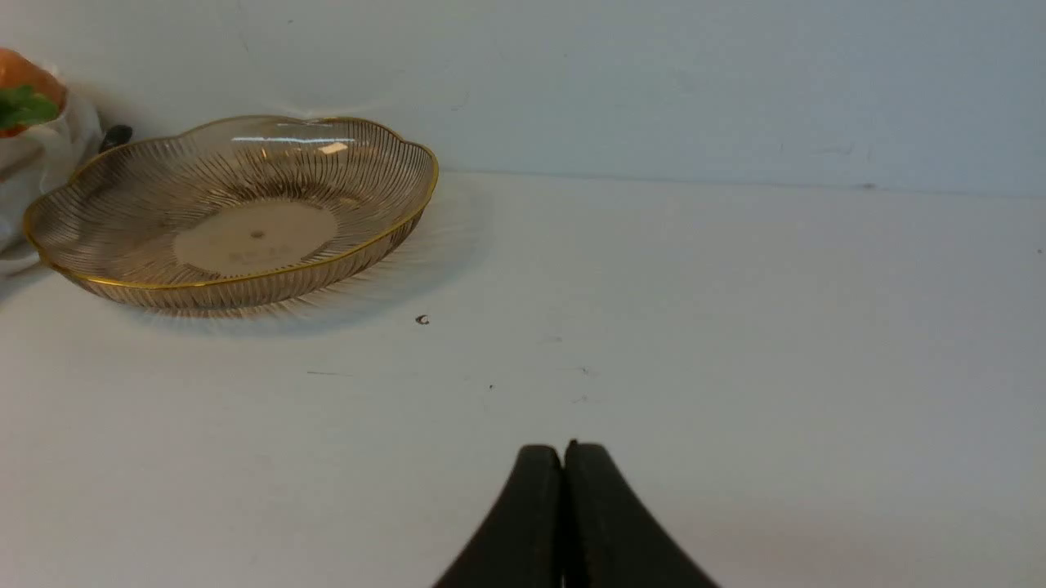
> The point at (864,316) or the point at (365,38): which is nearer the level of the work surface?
point at (864,316)
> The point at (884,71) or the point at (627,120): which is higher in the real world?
point at (884,71)
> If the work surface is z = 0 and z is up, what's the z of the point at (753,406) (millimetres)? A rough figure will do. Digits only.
0
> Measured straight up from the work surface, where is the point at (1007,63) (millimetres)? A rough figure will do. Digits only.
99
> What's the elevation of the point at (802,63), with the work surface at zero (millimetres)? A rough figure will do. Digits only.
93
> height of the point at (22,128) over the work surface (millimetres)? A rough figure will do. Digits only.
66
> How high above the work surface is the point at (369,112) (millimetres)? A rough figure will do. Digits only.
43
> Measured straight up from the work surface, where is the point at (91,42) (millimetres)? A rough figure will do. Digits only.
89
